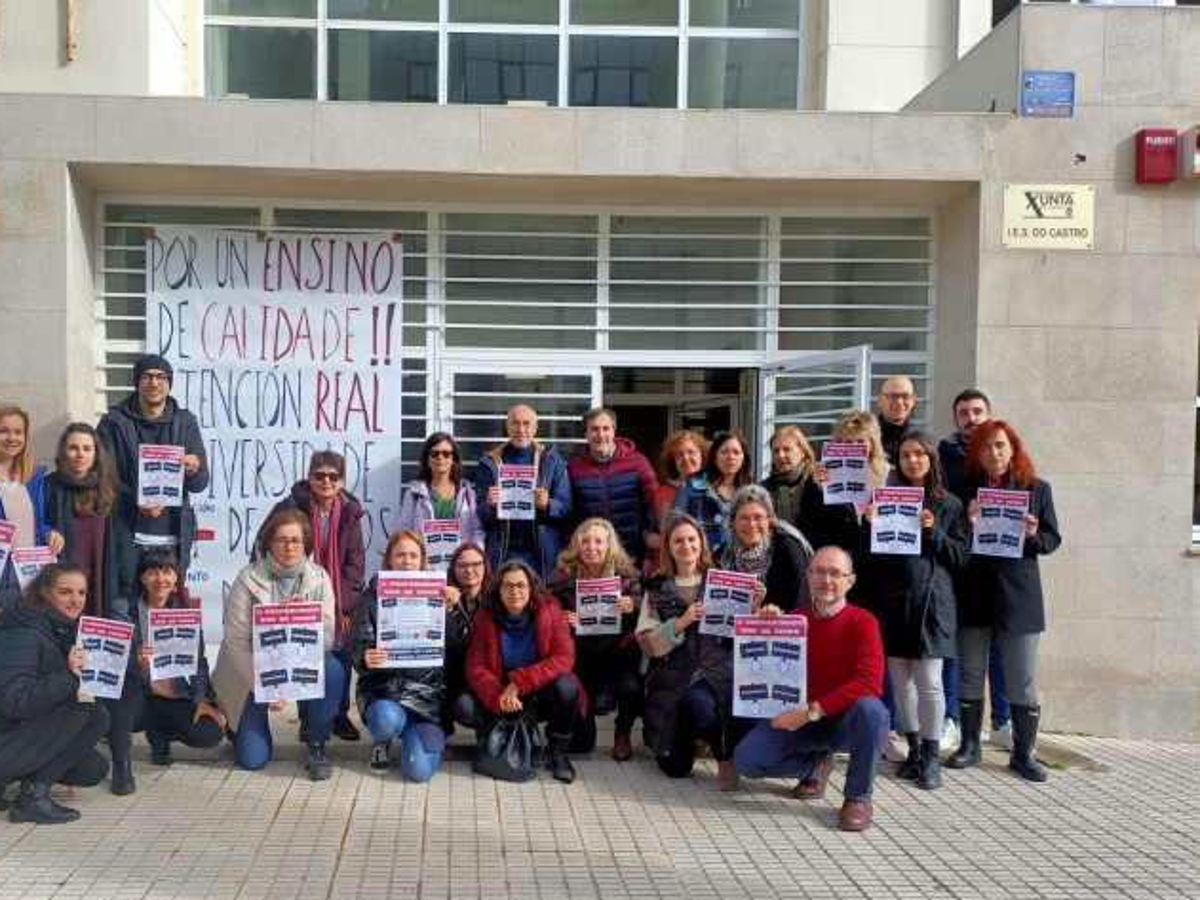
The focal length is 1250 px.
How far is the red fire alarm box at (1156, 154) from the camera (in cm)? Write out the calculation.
Edges: (1156, 128), (1156, 185)
True size ~ 38.1 cm
Size in the image = 185 - 128 = 57 px
Distance from the camera = focal length * true size / size in the image = 1250 * 38.1 / 57 = 835.5 cm
